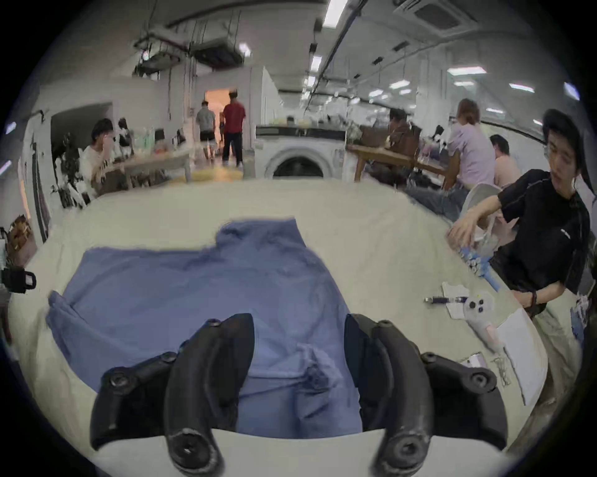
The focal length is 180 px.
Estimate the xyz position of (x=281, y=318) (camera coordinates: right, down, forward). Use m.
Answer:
(-0.023, 0.111, 0.230)

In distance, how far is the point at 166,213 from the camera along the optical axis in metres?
0.486

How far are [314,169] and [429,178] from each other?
3.286 meters

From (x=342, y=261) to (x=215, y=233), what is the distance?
299 millimetres

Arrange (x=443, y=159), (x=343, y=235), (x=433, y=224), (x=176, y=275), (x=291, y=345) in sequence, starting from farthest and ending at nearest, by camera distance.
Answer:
(x=443, y=159) > (x=433, y=224) > (x=343, y=235) > (x=176, y=275) > (x=291, y=345)

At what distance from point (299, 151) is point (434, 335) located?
3.659ft

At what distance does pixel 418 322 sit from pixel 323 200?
18.69 inches

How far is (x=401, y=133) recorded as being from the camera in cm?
95.7

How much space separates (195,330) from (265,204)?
0.426 m

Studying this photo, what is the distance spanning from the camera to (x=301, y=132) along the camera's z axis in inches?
38.05

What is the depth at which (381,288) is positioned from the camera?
279mm

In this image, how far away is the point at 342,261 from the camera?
33.4cm

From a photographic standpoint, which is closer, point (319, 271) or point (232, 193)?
point (319, 271)

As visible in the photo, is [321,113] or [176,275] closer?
[176,275]

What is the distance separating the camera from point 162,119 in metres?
3.565

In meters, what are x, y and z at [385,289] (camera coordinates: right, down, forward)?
(0.152, 0.088, 0.276)

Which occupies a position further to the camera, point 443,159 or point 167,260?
point 443,159

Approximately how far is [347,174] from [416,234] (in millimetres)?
868

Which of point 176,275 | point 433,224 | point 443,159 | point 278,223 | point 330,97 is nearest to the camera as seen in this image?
point 176,275

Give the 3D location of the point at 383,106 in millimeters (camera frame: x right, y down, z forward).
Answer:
(3630, -5622, 5570)

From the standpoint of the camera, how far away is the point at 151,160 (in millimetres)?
708

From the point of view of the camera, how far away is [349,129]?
1.128 m

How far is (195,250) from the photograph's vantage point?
34.0cm
